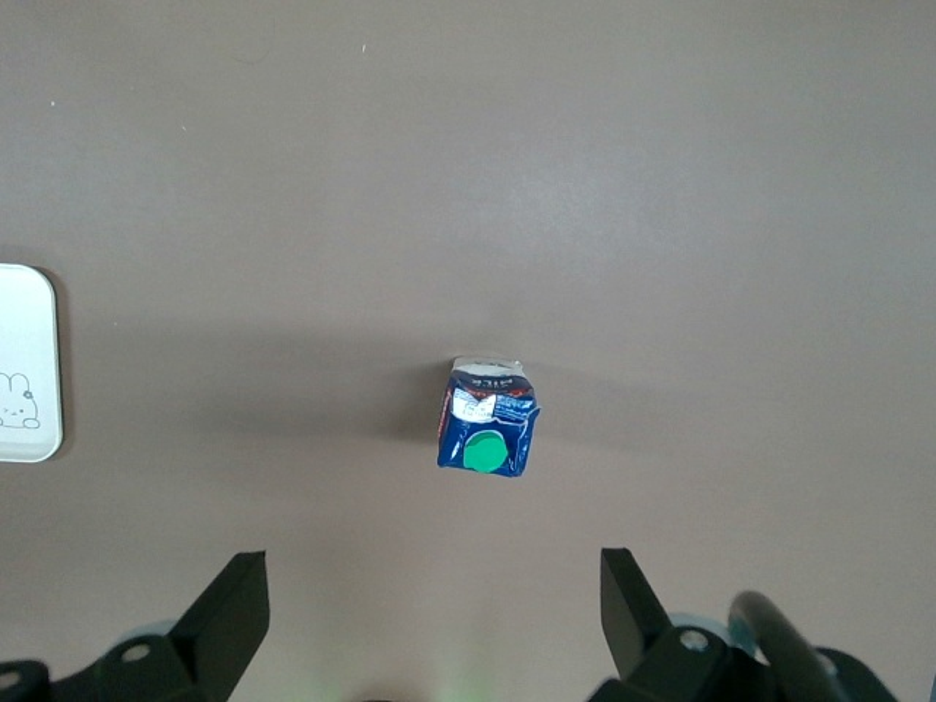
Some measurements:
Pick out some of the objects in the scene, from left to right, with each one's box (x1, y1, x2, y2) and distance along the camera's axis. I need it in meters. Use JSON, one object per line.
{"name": "white plastic tray", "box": [0, 263, 63, 462], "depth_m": 0.629}
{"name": "blue small box", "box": [437, 357, 540, 477], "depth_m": 0.429}

